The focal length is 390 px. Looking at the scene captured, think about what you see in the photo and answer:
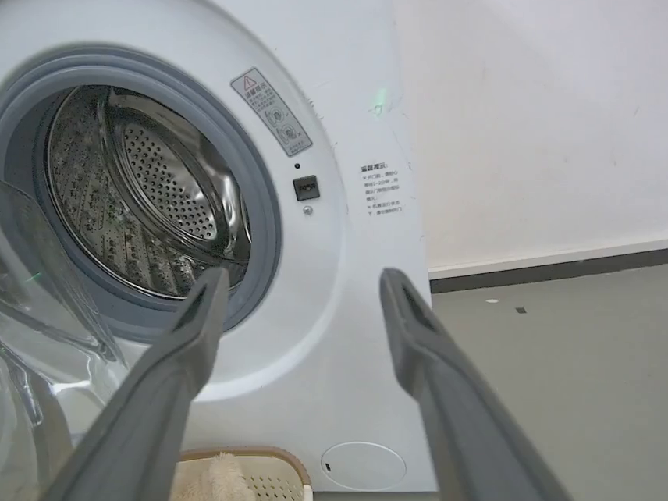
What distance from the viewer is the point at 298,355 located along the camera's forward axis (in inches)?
17.14

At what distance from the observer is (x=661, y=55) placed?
2.286 feet

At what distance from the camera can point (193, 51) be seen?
1.018 ft

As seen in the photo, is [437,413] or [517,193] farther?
[517,193]

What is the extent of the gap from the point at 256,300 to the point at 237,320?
38mm

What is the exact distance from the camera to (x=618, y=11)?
0.67 m

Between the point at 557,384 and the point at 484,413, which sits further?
the point at 557,384

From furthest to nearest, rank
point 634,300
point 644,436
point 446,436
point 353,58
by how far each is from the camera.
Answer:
point 634,300 → point 644,436 → point 353,58 → point 446,436

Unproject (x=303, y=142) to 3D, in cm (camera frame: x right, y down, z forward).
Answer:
(-2.7, -9.5, 33.7)

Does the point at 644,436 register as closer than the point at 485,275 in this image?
Yes

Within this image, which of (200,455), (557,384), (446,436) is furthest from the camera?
(557,384)

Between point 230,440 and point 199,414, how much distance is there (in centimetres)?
5.8

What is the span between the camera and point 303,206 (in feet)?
1.20

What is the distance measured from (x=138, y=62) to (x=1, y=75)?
15.0 centimetres

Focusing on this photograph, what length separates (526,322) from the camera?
0.82m

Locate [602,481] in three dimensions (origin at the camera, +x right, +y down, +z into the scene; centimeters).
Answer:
(36.4, 31.4, 52.7)

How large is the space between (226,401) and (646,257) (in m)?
0.92

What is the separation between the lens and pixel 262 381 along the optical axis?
45.5 centimetres

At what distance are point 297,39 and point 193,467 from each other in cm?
51.0

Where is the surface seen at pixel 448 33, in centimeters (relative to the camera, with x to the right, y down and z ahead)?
(20.3, -38.8, 70.3)

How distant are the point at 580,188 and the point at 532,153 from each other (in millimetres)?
128

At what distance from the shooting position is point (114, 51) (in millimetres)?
314

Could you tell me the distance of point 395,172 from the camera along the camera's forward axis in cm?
32.5
